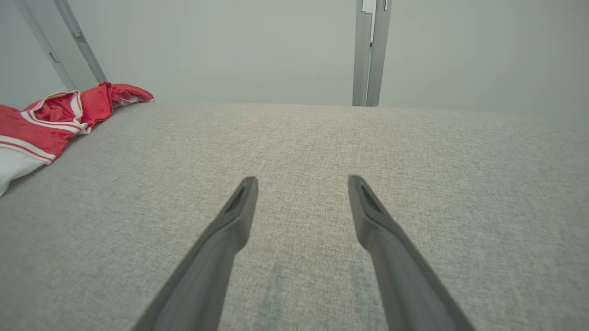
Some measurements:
(1) Is the upright metal post located at 370,50 less than 32 inches from the camera?
A) No
B) Yes
Solution: B
(2) Report the depth value at the plain pale grey-green wall located at 230,45.
A) 12 inches
B) 3 inches
C) 24 inches
D) 7 inches
Solution: C
(3) How far is the spot at pixel 401,253 from where the picture was taken?
A) 3 inches
B) 4 inches
Solution: A
(4) how far the upright metal post located at 370,50 from the spot at pixel 114,191
A) 41 inches
B) 22 inches
C) 6 inches
D) 12 inches
Solution: B
(5) How far apart are the plain pale grey-green wall located at 230,45 and the spot at pixel 369,157 in real space, point to point?
A) 43 inches
B) 22 inches
C) 167 inches
D) 85 inches
Solution: B
(6) Using depth, how far is the spot at pixel 322,71 from the spot at pixel 261,273?
A) 21 inches
B) 12 inches
C) 37 inches
D) 63 inches
Solution: A
(7) Can you tell me whether the spot at pixel 91,111 or the spot at pixel 322,71 is closer to the camera?
A) the spot at pixel 322,71
B) the spot at pixel 91,111
Solution: B
